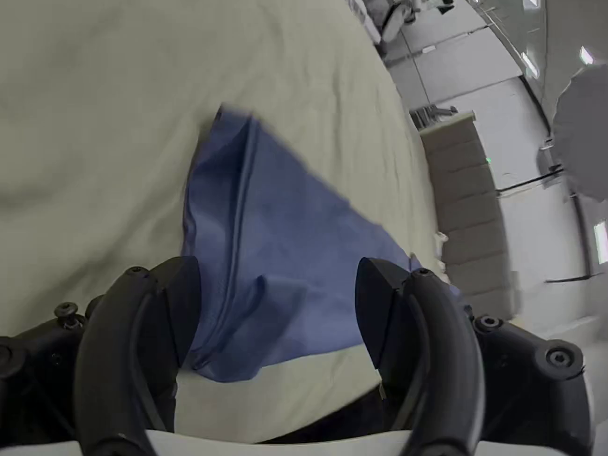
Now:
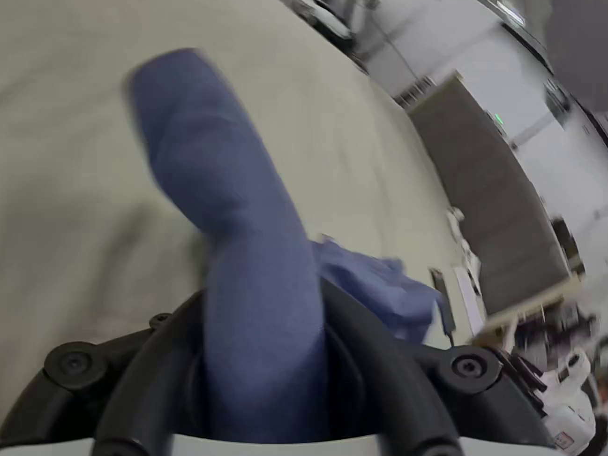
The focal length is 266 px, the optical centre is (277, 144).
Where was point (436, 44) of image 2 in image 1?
[454, 76]
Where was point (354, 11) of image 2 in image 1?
[390, 20]
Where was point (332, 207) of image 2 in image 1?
[391, 214]
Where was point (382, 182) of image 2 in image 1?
[408, 199]
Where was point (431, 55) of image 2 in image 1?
[450, 86]
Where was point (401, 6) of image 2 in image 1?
[433, 29]
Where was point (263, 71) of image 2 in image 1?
[359, 90]
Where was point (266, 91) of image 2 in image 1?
[363, 111]
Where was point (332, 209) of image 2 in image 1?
[391, 216]
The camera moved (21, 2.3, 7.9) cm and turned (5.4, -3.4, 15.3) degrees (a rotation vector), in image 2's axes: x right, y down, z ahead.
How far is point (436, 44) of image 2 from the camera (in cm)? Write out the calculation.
In image 1: (454, 76)
Lens distortion: too large to triangulate
Estimated depth ≈ 259.8 cm
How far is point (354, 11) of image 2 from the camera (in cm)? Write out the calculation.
In image 1: (390, 20)
Lens distortion: too large to triangulate
Estimated depth ≈ 243.8 cm
